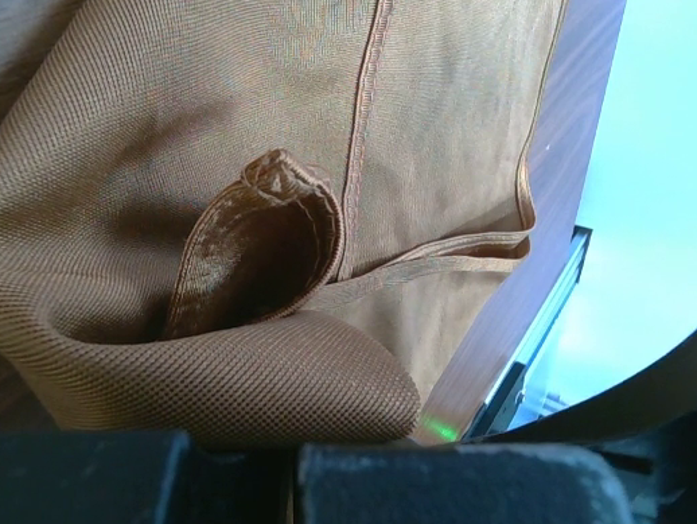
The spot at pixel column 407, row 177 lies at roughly 7.4 inches from the camera.
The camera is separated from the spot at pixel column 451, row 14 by 7.0 inches.
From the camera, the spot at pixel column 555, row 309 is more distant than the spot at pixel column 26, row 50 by 20.2 inches.
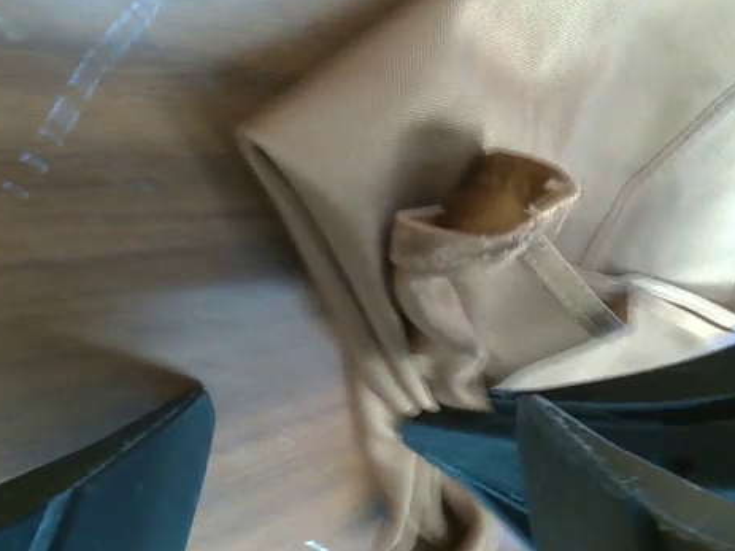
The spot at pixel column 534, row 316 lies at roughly 6.7 inches from the camera.
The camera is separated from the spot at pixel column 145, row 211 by 4.5 inches.
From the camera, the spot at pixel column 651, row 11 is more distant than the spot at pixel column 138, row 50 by 2.2 inches.
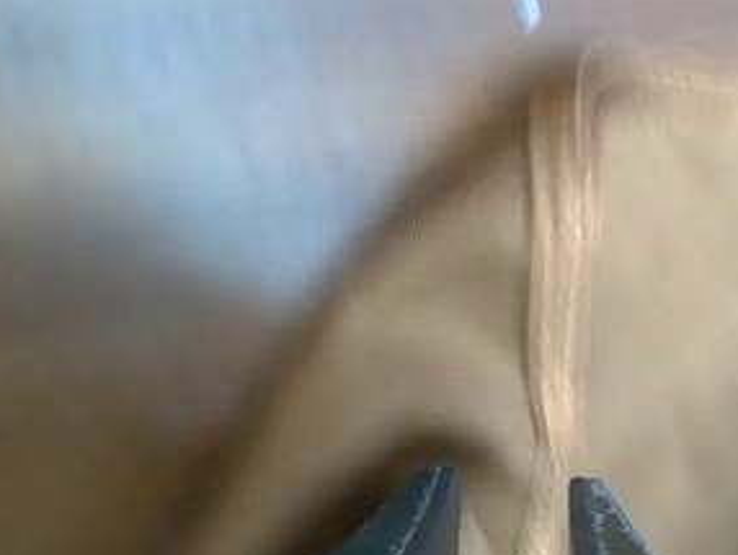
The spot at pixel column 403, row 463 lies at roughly 6.5 inches from the camera.
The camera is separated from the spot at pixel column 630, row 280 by 7.1 inches.
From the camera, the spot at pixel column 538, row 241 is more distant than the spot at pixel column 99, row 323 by 1.3 inches.
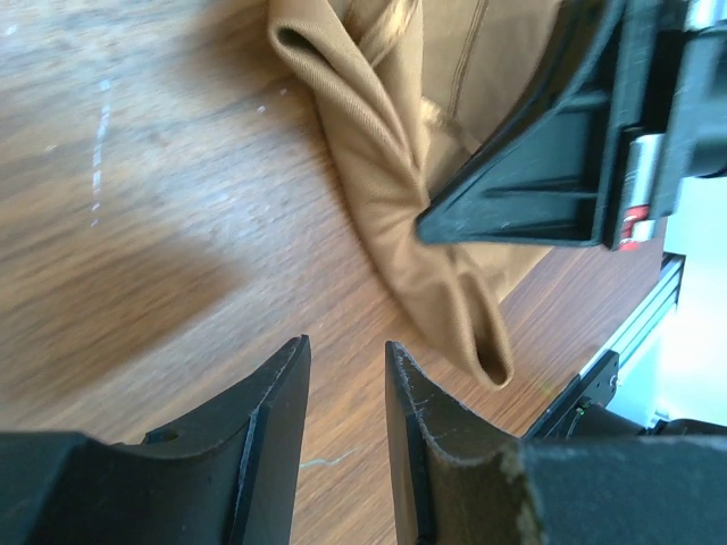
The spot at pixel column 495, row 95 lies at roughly 9.8 inches from the camera.
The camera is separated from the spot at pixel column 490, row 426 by 3.2 inches.
